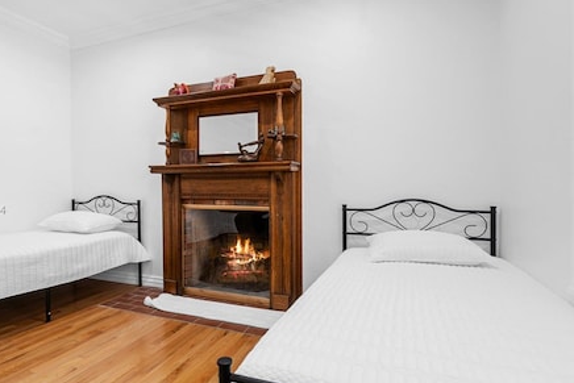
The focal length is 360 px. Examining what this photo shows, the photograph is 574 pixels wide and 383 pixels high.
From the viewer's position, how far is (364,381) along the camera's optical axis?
2.78 ft

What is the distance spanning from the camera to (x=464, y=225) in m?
2.70

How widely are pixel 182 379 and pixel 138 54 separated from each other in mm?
3210

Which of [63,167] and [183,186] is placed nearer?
[183,186]

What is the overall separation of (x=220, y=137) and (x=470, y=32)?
2.08 m

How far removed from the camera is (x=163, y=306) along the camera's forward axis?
2925mm

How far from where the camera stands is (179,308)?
2892 mm

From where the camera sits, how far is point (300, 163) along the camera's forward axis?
3.07m

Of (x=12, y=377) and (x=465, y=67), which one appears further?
(x=465, y=67)

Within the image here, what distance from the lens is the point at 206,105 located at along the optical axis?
332cm

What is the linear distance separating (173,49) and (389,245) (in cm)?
280

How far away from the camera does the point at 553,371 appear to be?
2.93 feet

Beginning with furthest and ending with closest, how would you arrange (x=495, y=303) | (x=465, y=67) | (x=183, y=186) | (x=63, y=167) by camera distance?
(x=63, y=167) → (x=183, y=186) → (x=465, y=67) → (x=495, y=303)

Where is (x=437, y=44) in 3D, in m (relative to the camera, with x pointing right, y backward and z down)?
(1.09, -2.79, -1.07)

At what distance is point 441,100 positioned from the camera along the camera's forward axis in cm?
277

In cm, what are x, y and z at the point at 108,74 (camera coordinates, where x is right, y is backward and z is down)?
(-195, -380, -127)

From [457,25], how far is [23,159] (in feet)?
13.3

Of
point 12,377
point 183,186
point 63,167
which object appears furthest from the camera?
point 63,167

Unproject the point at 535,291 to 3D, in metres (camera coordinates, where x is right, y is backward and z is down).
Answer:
(1.06, -1.61, 0.44)

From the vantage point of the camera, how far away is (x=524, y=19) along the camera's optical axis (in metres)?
2.11

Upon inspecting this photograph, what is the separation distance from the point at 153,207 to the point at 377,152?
225 centimetres

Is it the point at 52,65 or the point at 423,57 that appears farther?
the point at 52,65

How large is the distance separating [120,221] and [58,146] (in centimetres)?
120
